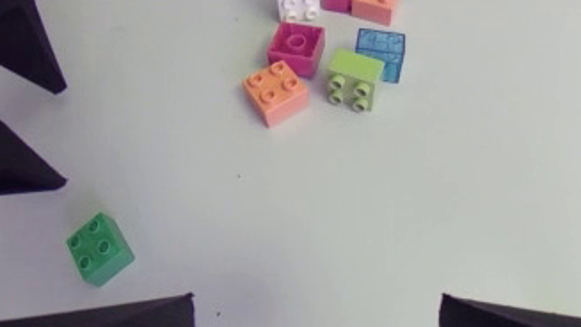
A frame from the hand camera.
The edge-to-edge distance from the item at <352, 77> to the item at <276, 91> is 0.5 inches.
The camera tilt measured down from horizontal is 63°.
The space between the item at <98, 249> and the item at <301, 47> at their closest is 5.6 inches.
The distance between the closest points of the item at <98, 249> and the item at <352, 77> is 6.0 inches.
